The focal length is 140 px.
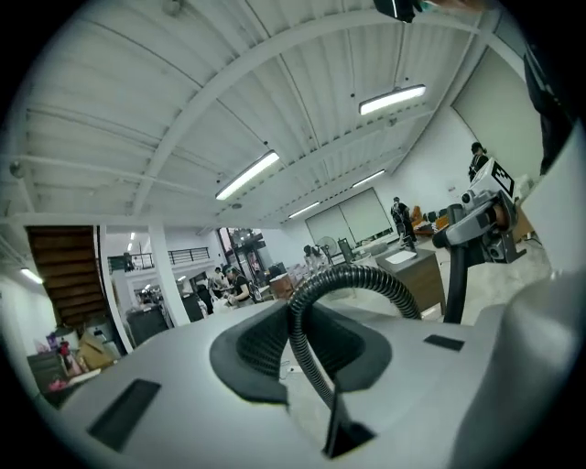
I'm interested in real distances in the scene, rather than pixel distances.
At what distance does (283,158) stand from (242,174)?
856 mm

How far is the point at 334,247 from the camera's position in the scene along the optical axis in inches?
201.01

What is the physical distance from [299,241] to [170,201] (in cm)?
470.4

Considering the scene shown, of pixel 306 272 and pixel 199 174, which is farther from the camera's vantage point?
pixel 306 272

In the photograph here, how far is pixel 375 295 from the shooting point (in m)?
2.181

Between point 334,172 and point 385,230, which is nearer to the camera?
point 334,172

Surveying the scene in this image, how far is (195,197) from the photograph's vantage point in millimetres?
2129

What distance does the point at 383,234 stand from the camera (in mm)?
5063

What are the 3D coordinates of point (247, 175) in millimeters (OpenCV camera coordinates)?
(-627, -825, 1786)

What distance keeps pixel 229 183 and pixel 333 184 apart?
125.28 inches

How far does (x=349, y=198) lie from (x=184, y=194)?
5342 mm

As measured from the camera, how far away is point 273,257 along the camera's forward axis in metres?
6.202

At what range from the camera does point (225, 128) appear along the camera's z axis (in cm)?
124.6

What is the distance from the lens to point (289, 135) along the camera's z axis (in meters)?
1.725

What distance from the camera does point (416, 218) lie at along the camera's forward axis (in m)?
4.195

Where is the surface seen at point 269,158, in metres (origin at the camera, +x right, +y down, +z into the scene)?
(-0.297, -0.988, 1.633)

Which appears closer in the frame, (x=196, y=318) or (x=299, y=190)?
(x=196, y=318)
